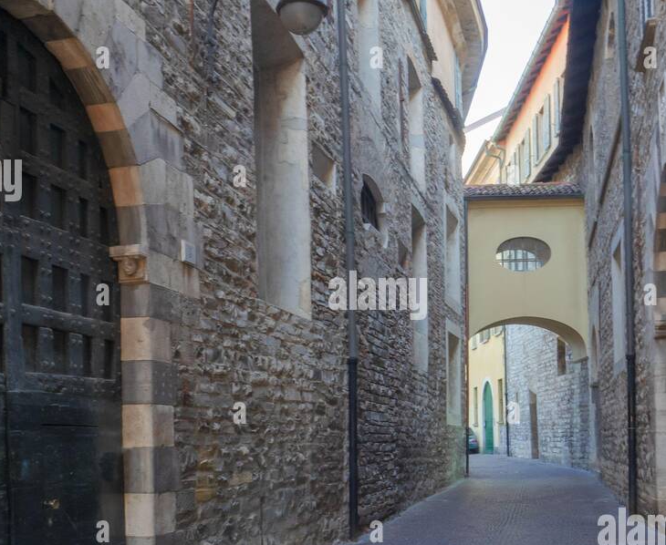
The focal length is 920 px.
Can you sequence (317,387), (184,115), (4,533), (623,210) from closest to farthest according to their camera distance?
(4,533), (184,115), (317,387), (623,210)

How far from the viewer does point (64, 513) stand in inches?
175

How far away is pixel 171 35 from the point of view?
5.70 meters

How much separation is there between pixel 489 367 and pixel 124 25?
31.3 m

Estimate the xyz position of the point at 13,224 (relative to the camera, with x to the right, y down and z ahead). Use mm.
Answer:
(-1436, -210, 4253)

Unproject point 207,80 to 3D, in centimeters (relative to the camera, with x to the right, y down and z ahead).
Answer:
(-81, -124, 615)

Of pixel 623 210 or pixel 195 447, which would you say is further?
pixel 623 210

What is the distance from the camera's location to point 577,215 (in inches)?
738

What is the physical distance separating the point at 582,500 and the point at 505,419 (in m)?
19.9

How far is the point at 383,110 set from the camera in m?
11.6

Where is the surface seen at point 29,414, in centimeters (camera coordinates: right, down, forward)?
(-138, 65, 424)

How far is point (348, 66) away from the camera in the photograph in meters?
9.57

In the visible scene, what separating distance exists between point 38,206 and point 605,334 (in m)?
11.5

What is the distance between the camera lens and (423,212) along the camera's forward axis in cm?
1427

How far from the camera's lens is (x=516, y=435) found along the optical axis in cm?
3028

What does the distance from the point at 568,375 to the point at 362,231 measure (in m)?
12.9

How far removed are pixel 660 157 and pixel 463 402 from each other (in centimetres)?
1100

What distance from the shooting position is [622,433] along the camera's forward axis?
11977 millimetres

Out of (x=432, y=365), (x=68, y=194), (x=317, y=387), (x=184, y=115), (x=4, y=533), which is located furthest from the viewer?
(x=432, y=365)

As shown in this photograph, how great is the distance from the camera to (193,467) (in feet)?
17.9

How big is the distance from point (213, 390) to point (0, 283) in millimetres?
1952

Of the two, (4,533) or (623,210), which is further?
(623,210)
